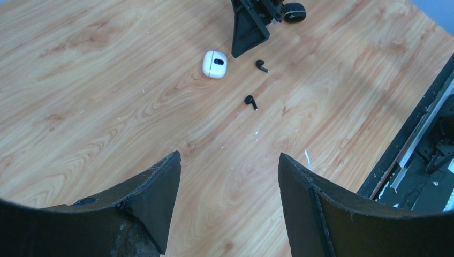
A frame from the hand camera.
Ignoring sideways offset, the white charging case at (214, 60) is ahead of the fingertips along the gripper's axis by 29 cm.
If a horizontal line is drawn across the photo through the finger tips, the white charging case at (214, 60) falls above it.
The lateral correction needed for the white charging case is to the left.
